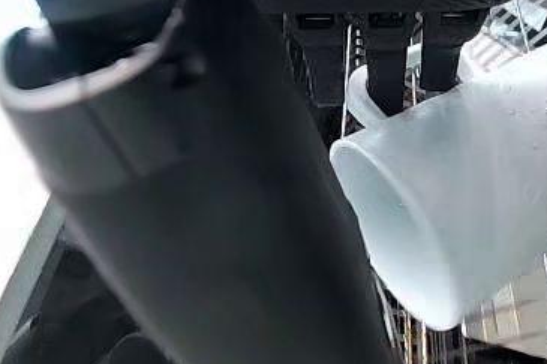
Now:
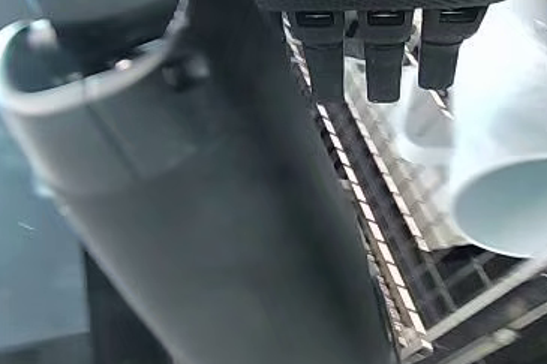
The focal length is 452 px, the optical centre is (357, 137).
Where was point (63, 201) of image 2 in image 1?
on the gripper
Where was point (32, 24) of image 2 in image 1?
on the gripper
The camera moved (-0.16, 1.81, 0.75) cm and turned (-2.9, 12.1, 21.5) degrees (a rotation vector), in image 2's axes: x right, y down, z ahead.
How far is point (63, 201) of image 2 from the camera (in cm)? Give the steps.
Match in image 1: it moves with the camera, so can't triangulate
Depth ~ 5.1 cm
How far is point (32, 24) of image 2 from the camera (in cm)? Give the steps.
Match in image 1: it moves with the camera, so can't triangulate
Depth ~ 4.8 cm
